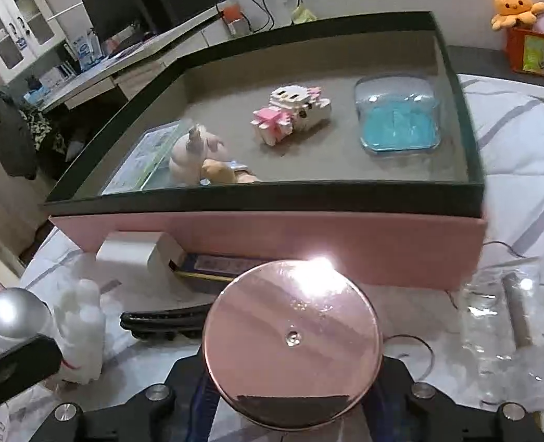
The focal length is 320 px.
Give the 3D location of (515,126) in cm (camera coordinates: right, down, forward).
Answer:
(16.2, -6.9, 16.4)

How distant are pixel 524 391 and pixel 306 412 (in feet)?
0.27

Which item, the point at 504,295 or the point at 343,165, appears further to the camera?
the point at 343,165

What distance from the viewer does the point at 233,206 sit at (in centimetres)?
12.6

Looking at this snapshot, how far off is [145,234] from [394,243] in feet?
0.40

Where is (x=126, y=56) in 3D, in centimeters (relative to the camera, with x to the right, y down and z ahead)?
(-56.6, -64.8, 103.9)

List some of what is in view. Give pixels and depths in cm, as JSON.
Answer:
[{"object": "pink box", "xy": [272, 243], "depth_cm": 13.5}]

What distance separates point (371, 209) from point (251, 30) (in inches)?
55.31

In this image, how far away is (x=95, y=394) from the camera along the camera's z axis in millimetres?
143

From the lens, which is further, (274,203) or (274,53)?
(274,53)

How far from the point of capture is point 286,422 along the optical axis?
66 mm

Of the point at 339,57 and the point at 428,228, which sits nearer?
the point at 428,228

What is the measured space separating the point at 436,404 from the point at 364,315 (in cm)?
3.1

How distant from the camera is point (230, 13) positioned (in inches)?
44.97

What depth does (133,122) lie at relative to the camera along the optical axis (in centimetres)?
28.7

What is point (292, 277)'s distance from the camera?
84mm

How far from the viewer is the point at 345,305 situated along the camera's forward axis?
0.261ft

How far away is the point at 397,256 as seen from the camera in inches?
4.52
